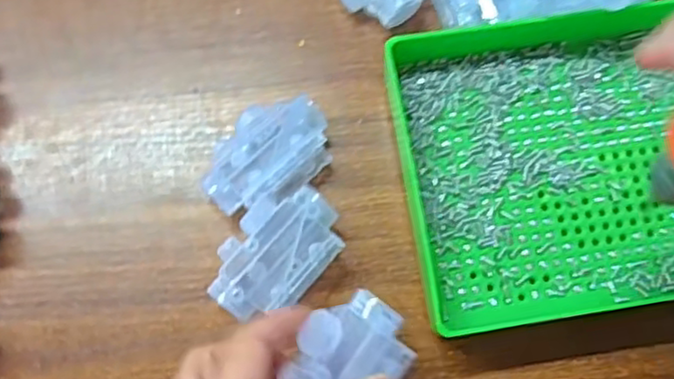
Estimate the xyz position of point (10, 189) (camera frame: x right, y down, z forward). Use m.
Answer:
(-0.177, 0.000, 0.362)

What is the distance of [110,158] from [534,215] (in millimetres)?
227

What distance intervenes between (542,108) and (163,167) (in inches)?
8.07

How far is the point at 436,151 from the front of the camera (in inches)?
13.71

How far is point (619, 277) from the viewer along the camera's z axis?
331 mm

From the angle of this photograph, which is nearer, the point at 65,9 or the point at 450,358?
the point at 450,358

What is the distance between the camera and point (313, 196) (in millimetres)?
328

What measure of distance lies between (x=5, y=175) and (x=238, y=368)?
0.193 meters

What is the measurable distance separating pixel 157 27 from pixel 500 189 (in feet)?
0.690

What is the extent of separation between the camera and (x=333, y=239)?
12.75 inches

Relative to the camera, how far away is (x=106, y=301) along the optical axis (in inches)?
13.48

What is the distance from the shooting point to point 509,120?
352mm

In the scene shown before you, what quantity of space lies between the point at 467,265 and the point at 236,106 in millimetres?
152

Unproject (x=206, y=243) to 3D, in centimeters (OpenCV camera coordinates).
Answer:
(-6.9, 2.8, 35.2)

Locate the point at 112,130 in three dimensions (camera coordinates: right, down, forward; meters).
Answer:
(-0.124, -0.032, 0.368)

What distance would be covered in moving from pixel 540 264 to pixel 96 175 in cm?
23.7

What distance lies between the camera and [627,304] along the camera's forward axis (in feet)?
1.076

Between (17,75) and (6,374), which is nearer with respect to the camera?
(6,374)

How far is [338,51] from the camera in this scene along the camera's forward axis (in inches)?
14.87

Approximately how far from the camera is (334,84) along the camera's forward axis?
1.218ft
